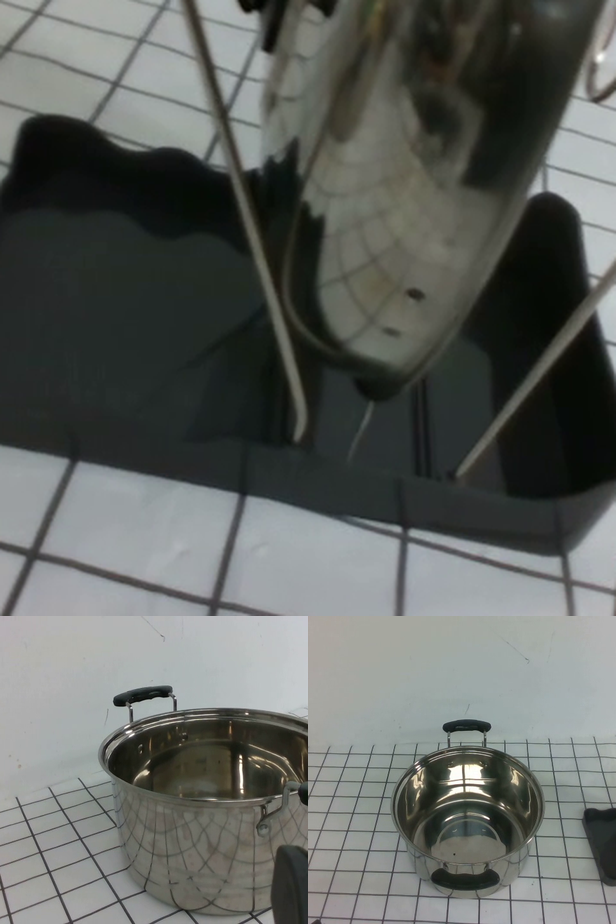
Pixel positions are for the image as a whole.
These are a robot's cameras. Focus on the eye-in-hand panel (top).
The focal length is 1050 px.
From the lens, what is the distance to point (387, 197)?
20.3 centimetres

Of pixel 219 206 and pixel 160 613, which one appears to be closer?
pixel 160 613

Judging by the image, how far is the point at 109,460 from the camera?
0.960 ft

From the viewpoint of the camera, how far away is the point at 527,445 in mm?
350

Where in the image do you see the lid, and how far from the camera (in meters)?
(434,132), 0.189 meters

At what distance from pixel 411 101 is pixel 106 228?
0.21 metres

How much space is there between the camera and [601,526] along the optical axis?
33.2 cm

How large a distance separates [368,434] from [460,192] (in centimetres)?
15.6

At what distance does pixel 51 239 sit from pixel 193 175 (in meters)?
0.06

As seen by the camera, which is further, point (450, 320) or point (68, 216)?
point (68, 216)

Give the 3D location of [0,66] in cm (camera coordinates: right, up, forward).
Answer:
(-12.8, 10.0, 44.1)

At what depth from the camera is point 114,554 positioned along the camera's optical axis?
27.4 centimetres

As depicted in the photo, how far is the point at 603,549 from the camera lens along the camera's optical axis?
0.32 m

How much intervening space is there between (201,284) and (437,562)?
0.13 metres

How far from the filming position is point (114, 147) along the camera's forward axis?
387 millimetres

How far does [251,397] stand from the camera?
13.18 inches

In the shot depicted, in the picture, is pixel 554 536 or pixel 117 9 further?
pixel 117 9

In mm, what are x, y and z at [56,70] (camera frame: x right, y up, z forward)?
(-106, 100, 449)
